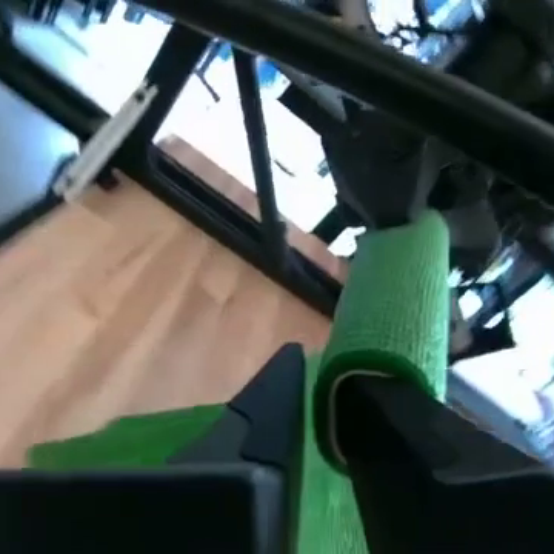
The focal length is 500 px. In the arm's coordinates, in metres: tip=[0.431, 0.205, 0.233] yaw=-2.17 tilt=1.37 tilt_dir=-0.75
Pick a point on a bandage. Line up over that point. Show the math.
Bandage: pixel (382, 333)
Spot straight below the gripper: below the picture
Offset right in the picture ~ -0.004 m
Offset up in the picture ~ -0.012 m, ignoring height (the point only appears above the landing spot because of the viewpoint)
Picture right, in the arm's axes = (cos(yaw), sin(yaw)) = (cos(-2.17), sin(-2.17)) = (-0.564, -0.826)
Picture up, in the arm's axes = (-sin(yaw), cos(yaw)) = (0.826, -0.564)
Move = offset right * picture right + offset up * picture up = -0.004 * (-0.564, -0.826) + (-0.012) * (0.826, -0.564) = (-0.008, 0.010) m
Target = tip + move = (0.431, 0.205) + (-0.008, 0.010) = (0.423, 0.215) m
Distance to move = sqrt((-0.008)**2 + 0.010**2) = 0.013 m
Already lined up (within 0.02 m)? 0.013 < 0.02, so yes
